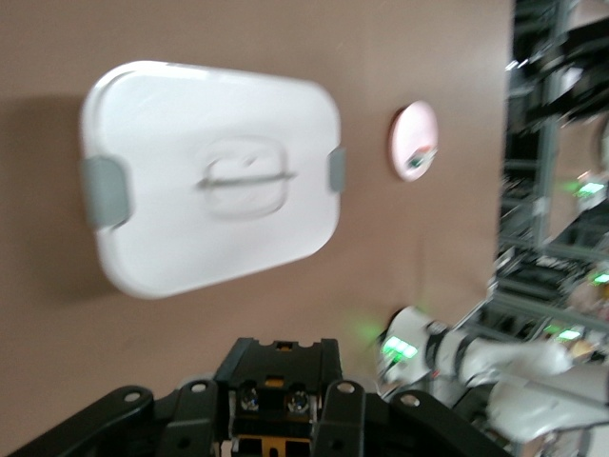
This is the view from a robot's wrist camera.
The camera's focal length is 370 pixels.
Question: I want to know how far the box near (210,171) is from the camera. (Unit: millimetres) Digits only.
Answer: 411

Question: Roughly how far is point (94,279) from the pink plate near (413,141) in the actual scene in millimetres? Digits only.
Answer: 753

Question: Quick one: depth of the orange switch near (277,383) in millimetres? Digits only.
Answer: 120

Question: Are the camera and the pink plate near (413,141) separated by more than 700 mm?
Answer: Yes.

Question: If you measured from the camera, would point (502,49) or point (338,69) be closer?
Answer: point (338,69)

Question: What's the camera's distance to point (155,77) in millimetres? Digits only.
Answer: 355

